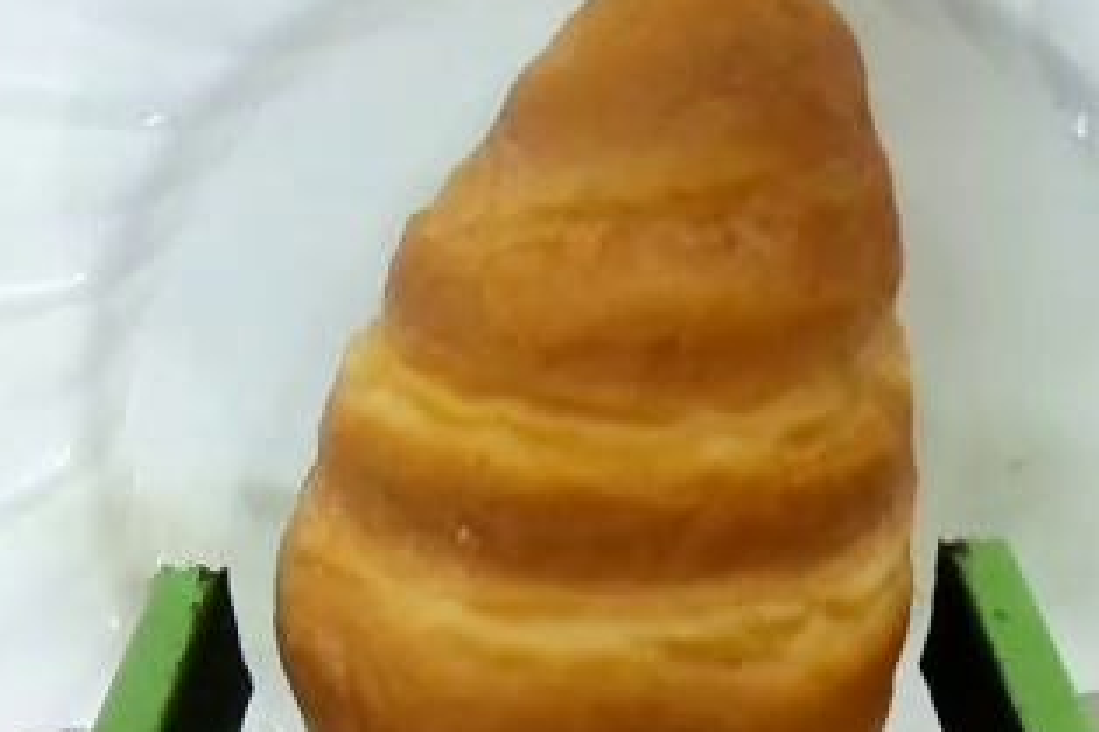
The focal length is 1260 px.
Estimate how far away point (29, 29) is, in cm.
13.3
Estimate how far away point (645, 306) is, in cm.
11.0
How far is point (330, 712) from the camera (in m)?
0.123
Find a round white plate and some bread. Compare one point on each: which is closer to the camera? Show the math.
Round white plate: at (103, 75), depth ≈ 13.4 cm
Bread: at (624, 429), depth ≈ 11.1 cm
Compare the depths: 11.1 < 13.4
Closer to the camera: bread
